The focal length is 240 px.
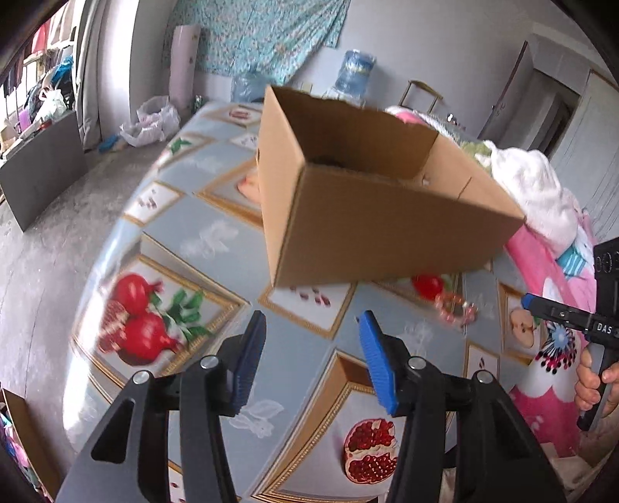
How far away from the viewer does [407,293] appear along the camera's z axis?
8.66 inches

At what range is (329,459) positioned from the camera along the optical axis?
117 mm

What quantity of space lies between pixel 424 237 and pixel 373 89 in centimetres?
218.4

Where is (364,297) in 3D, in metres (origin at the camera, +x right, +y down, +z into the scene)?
(0.049, 0.032, 0.205)

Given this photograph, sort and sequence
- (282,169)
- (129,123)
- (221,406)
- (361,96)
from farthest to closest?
(361,96) → (129,123) → (282,169) → (221,406)

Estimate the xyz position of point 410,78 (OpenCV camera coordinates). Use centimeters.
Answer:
(91.6, -165.9, 155.0)

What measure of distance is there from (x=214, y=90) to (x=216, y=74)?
0.472 ft

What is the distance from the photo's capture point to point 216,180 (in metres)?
0.26

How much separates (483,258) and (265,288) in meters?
0.26

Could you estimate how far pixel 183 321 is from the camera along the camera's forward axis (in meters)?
0.15

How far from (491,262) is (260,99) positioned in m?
1.86

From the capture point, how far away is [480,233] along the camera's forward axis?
0.621ft

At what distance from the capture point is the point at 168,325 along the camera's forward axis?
146 mm

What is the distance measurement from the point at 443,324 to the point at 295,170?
0.20 m

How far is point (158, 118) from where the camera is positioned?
1037mm

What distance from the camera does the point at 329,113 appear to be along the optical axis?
0.879 ft

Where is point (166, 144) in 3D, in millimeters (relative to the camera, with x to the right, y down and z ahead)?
(-846, -684, 1095)

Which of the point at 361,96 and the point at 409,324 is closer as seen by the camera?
the point at 409,324

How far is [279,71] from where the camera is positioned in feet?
4.77

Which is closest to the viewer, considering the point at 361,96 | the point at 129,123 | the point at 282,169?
the point at 282,169

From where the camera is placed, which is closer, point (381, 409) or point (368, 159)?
point (381, 409)

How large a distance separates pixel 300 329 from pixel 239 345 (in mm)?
94

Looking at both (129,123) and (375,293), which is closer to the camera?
(375,293)
